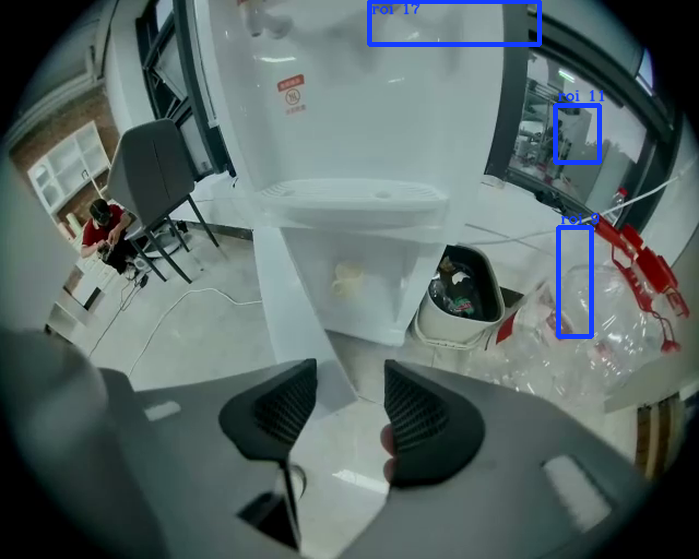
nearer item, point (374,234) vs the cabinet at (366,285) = point (374,234)
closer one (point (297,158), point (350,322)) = point (297,158)
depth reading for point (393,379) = 0.10 meters
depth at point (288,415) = 0.07 meters
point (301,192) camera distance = 0.17 meters
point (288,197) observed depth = 0.17 meters
